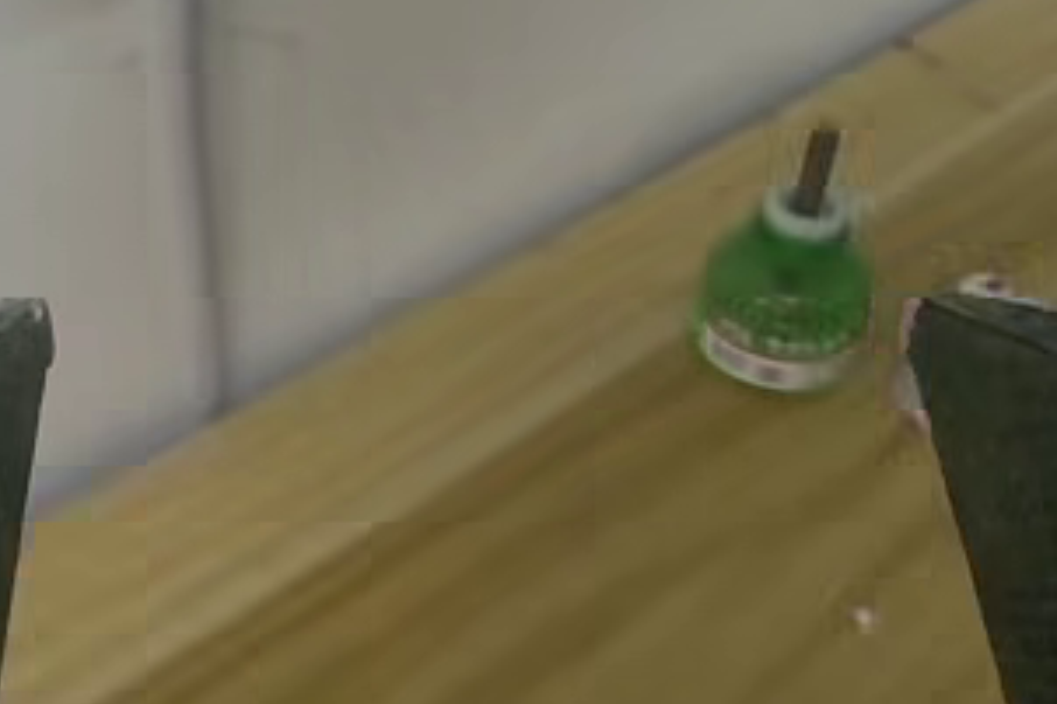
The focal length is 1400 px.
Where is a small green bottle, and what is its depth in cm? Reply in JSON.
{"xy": [789, 295], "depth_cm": 35.3}
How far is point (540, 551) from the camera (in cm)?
32.3
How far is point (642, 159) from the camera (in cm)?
44.7
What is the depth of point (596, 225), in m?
0.409
